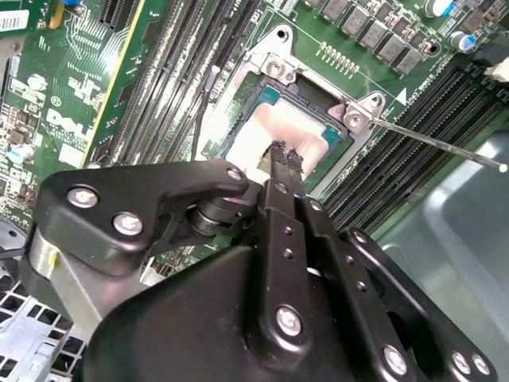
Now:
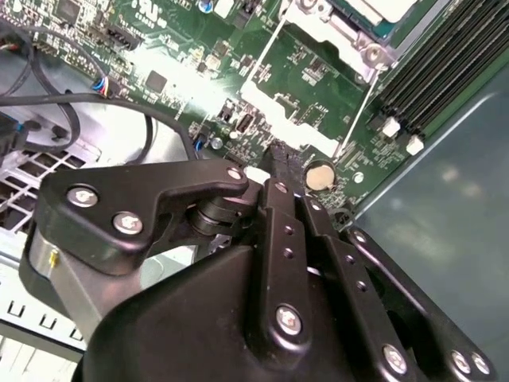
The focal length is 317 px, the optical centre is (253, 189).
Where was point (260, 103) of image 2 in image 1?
hidden
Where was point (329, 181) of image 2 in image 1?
hidden
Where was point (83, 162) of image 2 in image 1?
hidden
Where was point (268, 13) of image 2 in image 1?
hidden
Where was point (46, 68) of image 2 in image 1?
out of view
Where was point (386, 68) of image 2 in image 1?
hidden
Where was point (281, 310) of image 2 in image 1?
on the gripper
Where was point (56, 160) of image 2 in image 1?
[5, 293]
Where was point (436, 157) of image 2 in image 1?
hidden
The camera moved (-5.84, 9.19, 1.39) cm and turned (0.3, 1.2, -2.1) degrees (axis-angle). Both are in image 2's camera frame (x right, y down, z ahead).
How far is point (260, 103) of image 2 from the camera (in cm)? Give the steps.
Same point in image 1: hidden, so can't triangulate
Depth by eye ≈ 15.3 cm
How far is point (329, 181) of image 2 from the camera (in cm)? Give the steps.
Same point in image 1: hidden, so can't triangulate
Depth by eye ≈ 21.8 cm
